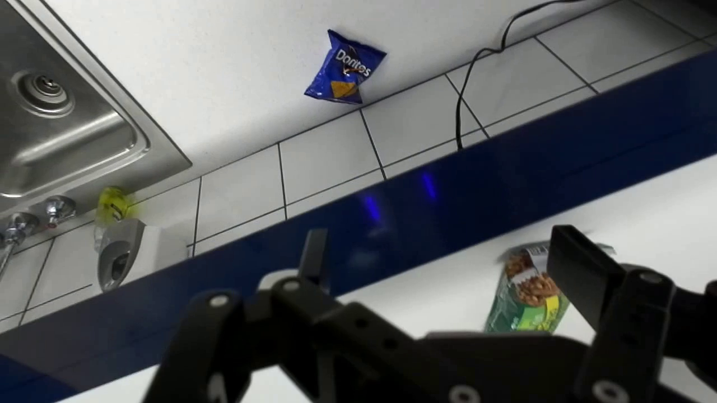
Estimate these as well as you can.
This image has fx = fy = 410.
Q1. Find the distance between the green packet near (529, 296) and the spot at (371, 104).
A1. roughly 73.9 centimetres

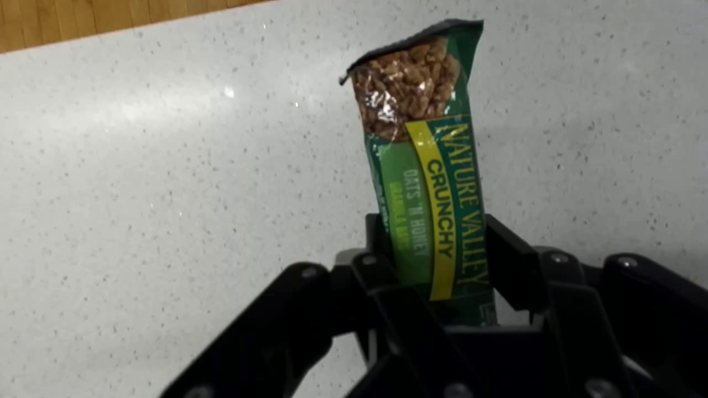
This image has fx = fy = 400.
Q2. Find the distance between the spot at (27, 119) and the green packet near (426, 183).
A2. roughly 30.7 centimetres

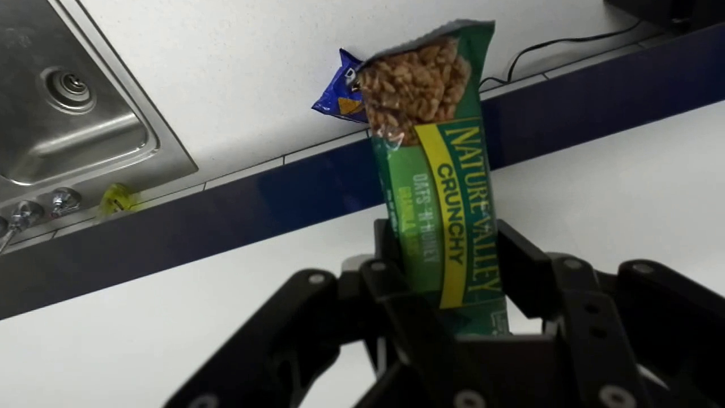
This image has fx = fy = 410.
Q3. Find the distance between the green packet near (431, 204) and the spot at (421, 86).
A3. roughly 4.1 centimetres

